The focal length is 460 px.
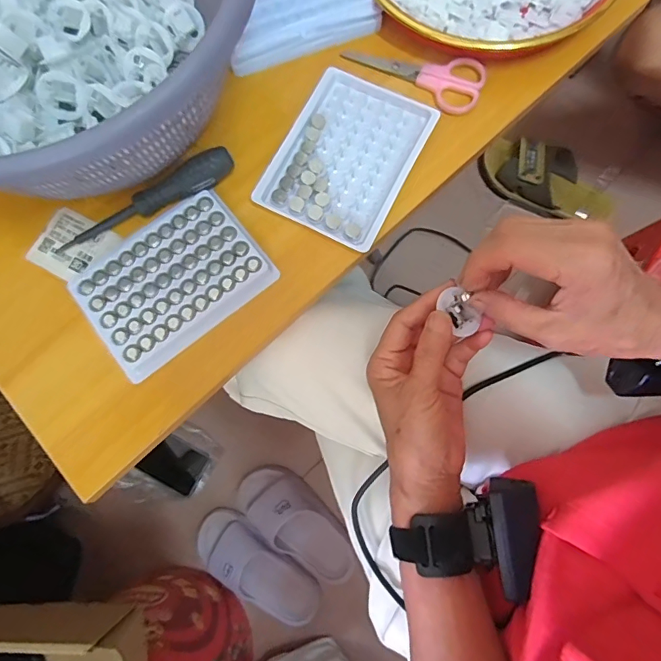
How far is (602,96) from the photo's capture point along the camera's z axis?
888mm

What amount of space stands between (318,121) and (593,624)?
364 millimetres

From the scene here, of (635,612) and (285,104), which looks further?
(285,104)

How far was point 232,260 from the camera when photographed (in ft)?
1.089

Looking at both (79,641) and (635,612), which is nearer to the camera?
(635,612)

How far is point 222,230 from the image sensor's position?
0.338 m

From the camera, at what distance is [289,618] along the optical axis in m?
0.709

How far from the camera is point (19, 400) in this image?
0.315 m

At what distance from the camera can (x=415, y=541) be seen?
0.930 feet

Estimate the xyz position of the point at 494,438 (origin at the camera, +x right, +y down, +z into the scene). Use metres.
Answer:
(0.128, 0.085, 0.359)

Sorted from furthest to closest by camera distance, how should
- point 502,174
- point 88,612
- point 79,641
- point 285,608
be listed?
1. point 502,174
2. point 285,608
3. point 88,612
4. point 79,641

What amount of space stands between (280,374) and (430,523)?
0.143 meters

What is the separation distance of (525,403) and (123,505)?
671 mm

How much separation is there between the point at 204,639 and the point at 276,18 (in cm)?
68.4

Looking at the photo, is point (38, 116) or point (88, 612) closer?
point (38, 116)

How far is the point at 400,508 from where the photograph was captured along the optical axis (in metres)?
0.292

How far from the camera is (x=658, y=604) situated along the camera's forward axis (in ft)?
0.720

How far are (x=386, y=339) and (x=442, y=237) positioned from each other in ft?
2.013

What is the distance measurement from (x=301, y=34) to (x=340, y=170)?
0.123 m

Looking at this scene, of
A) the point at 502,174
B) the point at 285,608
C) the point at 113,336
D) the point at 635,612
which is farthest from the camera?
the point at 502,174

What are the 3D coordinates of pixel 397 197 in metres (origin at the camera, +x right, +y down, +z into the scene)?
(0.051, -0.101, 0.350)

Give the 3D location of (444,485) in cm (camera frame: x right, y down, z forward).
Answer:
(7.2, 9.9, 29.2)

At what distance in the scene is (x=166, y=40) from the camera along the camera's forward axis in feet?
1.195
